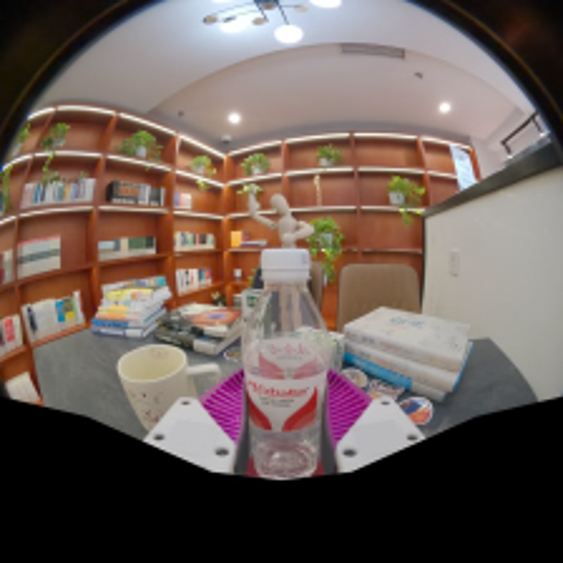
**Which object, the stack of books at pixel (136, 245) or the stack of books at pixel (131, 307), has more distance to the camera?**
The more distant is the stack of books at pixel (136, 245).

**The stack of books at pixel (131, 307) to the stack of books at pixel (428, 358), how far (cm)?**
approx 71.5 cm

